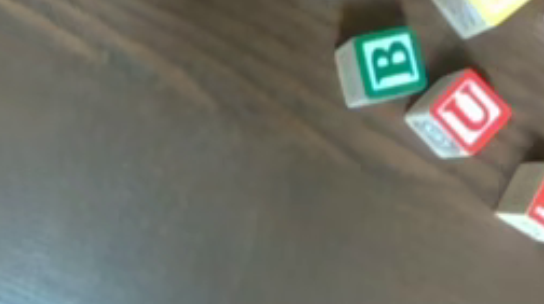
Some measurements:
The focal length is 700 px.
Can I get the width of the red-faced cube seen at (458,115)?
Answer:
roughly 0.040 metres
